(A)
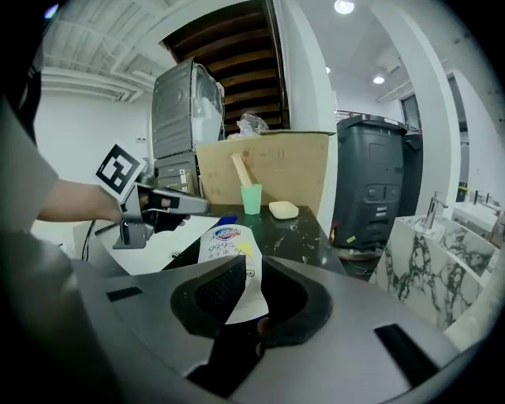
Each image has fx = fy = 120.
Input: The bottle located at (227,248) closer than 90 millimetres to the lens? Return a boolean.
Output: false
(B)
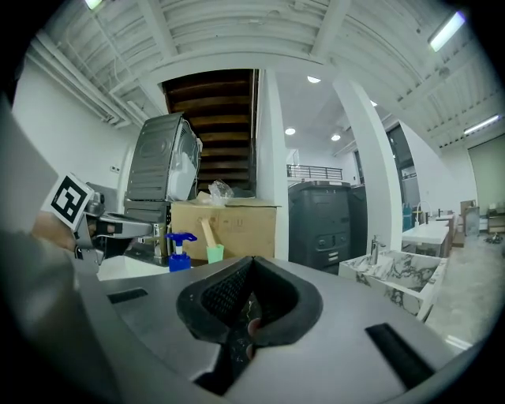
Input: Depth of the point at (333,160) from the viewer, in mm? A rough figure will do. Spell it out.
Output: four thousand eighty-nine millimetres
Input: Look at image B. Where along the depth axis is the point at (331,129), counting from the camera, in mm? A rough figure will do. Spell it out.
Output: two thousand eight hundred ninety millimetres
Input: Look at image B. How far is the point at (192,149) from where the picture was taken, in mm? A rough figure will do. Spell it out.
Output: one thousand two hundred two millimetres
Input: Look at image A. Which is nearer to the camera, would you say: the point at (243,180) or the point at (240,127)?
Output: the point at (243,180)
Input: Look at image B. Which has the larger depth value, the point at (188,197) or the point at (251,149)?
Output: the point at (251,149)
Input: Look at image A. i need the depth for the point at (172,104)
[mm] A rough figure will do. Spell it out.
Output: seven hundred millimetres
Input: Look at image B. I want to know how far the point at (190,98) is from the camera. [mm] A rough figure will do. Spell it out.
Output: one thousand four hundred millimetres
